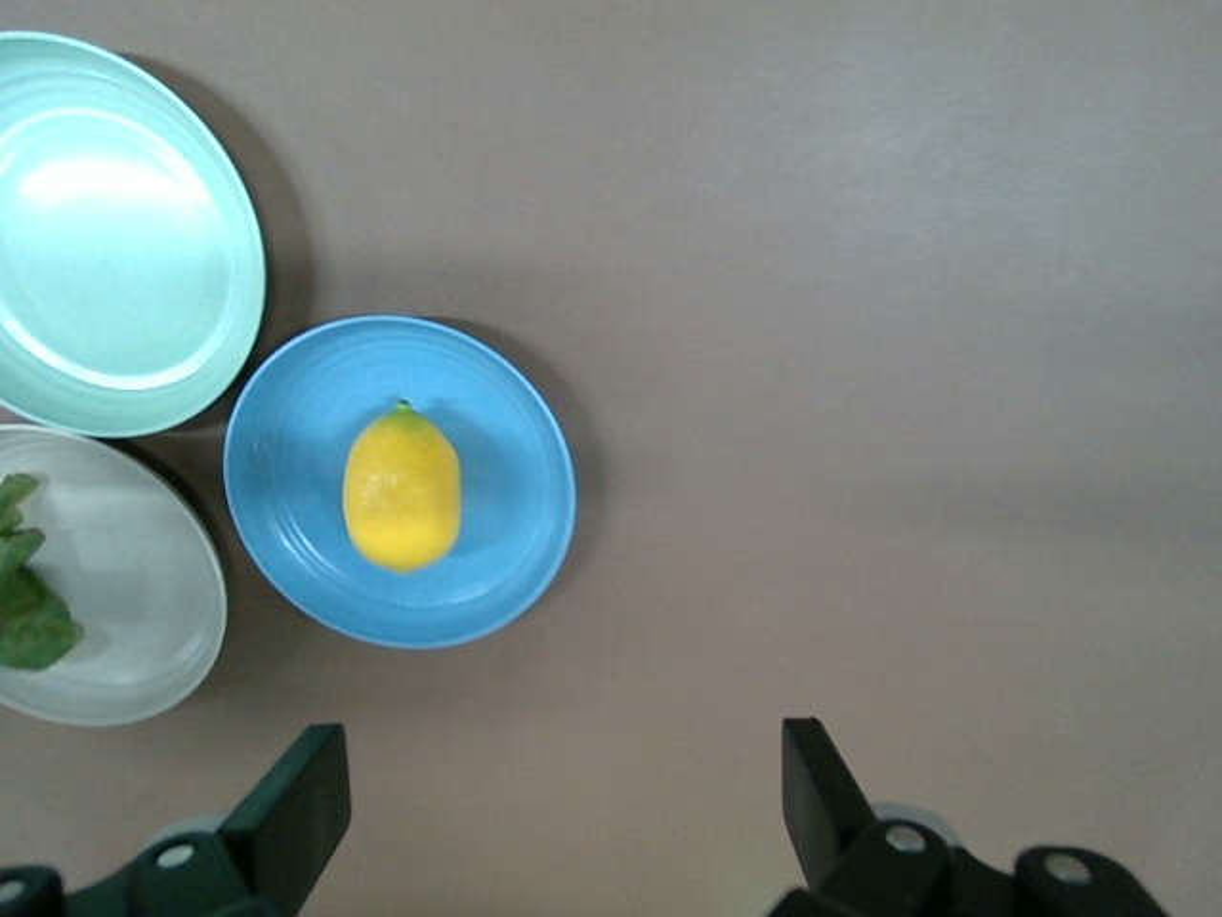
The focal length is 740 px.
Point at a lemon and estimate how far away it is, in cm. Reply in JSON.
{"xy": [401, 472], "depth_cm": 36.9}
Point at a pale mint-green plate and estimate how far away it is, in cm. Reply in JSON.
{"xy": [134, 272], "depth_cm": 39.4}
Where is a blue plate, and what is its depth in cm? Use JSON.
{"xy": [337, 377], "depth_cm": 40.6}
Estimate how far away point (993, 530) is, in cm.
43.4
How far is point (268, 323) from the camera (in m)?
0.407
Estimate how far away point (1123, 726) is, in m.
0.472
